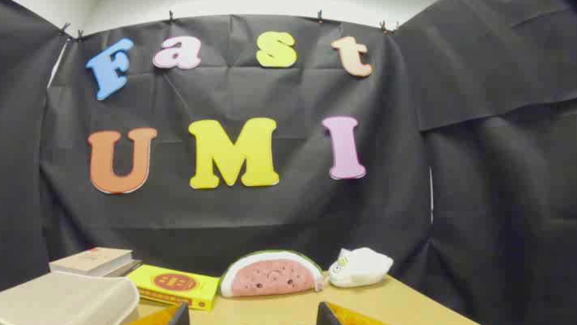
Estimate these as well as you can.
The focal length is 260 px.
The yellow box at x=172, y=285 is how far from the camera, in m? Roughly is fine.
0.57
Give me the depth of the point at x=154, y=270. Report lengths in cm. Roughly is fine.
64
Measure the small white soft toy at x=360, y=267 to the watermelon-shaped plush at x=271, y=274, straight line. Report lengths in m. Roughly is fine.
0.26
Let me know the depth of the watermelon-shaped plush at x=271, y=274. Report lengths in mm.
659
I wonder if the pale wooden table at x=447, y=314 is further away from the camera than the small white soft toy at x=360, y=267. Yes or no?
no
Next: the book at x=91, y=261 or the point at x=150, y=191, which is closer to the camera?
book at x=91, y=261
